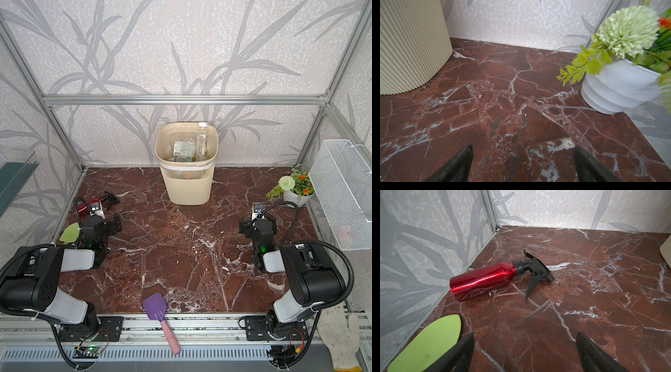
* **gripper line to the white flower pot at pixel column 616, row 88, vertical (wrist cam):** 13 mm up
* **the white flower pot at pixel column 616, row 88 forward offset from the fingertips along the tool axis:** 97 mm
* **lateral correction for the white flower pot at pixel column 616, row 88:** right
